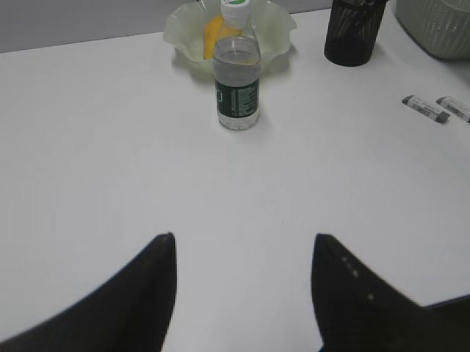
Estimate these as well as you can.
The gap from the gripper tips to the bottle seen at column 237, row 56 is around 33.9 cm.
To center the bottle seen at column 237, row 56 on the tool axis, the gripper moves 0.2 cm left and 3.7 cm up.
